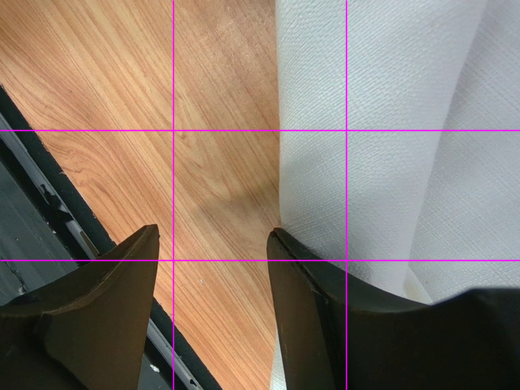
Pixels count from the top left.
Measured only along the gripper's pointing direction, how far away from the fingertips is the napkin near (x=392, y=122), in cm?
0.8 cm.
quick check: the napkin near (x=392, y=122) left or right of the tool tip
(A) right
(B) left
(A)
